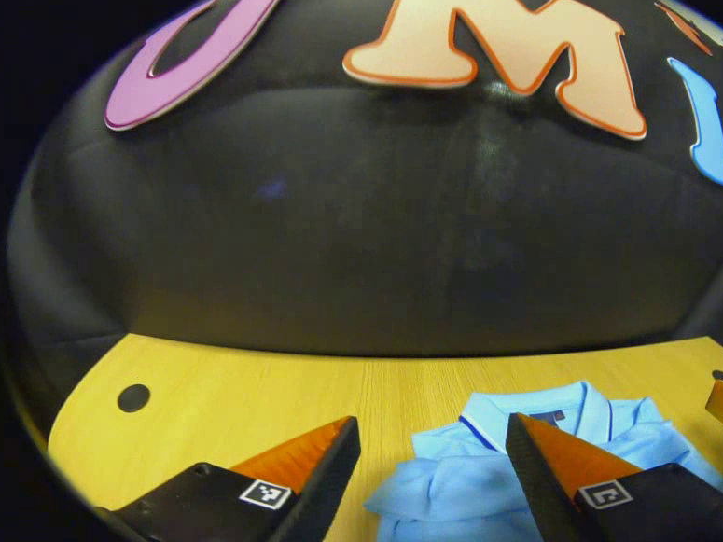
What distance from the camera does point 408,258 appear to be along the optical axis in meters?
0.264

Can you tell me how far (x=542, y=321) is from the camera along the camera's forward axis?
0.924ft

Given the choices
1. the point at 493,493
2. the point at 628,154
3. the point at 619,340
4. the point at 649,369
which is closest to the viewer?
the point at 493,493

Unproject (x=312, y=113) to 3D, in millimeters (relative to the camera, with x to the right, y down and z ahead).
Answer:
(-50, -150, 218)

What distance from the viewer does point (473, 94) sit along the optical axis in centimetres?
20.2

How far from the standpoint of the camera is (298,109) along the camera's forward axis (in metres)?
0.217

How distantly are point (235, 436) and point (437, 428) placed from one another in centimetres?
17.5

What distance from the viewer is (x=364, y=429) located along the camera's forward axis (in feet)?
0.701

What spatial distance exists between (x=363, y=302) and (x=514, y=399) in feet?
0.588

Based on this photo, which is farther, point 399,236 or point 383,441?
point 399,236

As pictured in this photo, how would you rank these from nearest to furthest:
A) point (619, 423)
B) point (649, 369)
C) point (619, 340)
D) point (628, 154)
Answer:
point (619, 423) → point (628, 154) → point (649, 369) → point (619, 340)

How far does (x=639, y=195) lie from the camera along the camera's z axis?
0.701 ft

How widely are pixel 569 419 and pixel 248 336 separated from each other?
1.110 feet

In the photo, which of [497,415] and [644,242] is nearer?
[497,415]

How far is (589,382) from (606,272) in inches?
5.77

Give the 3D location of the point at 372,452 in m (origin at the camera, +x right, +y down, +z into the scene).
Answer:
(0.000, 0.155, 0.188)

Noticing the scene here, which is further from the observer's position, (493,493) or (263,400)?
(263,400)

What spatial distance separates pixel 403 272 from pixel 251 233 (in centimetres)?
14.8

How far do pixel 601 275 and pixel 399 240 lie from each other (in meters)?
0.234

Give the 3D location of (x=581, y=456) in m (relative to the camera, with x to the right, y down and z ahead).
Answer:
(0.077, 0.078, 0.066)

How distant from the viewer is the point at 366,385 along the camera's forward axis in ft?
0.897

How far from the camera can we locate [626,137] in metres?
0.192

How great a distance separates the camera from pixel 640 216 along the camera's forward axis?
0.222m
